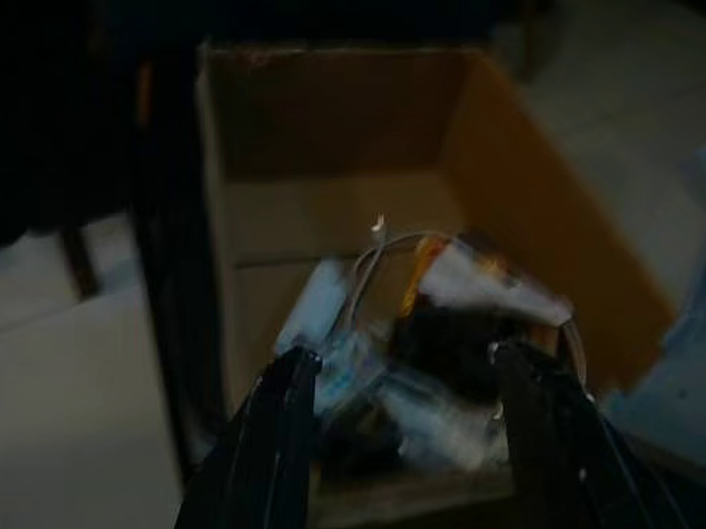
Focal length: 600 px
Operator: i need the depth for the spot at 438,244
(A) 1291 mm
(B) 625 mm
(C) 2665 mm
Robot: B
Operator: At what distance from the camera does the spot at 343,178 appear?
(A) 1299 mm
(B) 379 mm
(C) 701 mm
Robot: C
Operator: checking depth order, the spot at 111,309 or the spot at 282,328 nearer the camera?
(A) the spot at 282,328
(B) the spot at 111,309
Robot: A
